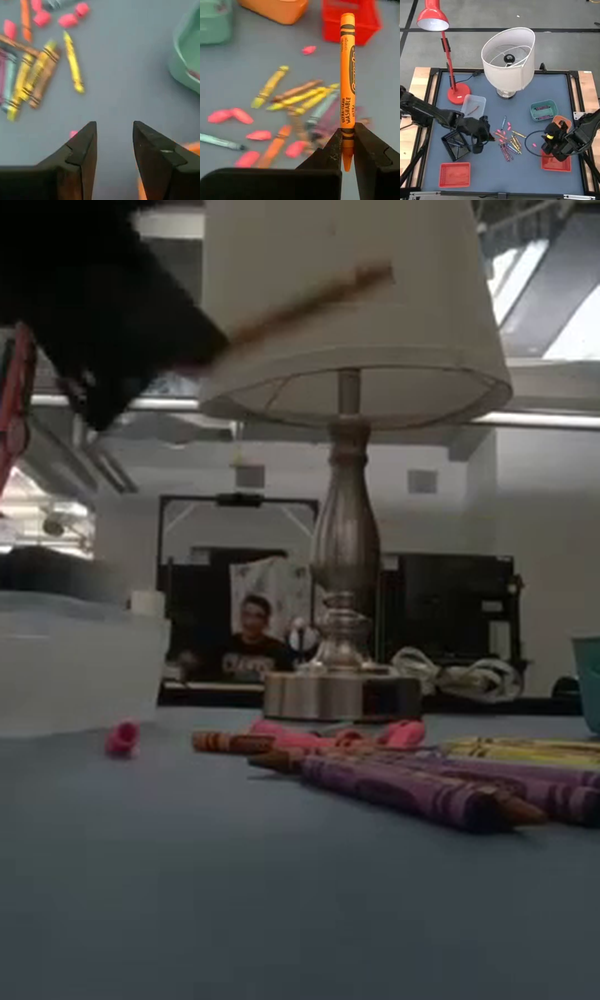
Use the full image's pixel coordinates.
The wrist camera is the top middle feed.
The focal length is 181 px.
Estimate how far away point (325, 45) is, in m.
0.358
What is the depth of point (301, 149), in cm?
23.2
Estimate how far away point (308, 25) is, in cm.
38.3
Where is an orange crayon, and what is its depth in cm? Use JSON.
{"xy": [346, 83], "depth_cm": 9.6}
